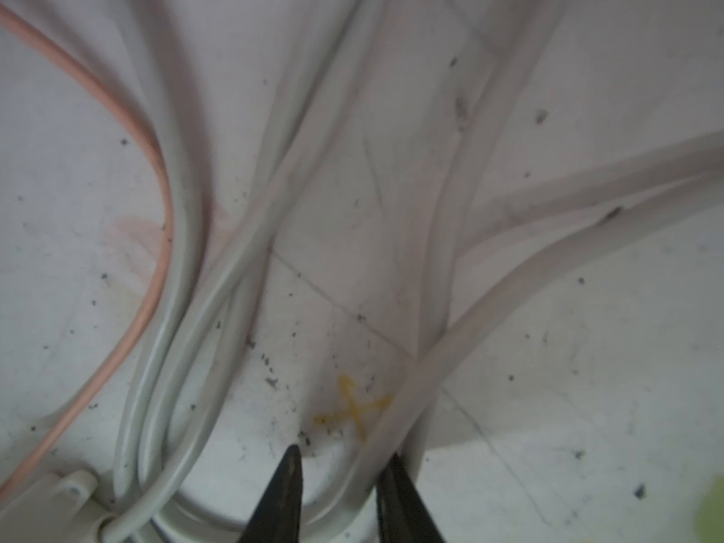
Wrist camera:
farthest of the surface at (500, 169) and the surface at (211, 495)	The surface at (211, 495)
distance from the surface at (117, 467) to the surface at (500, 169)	0.14 m
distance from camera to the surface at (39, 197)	0.07 m
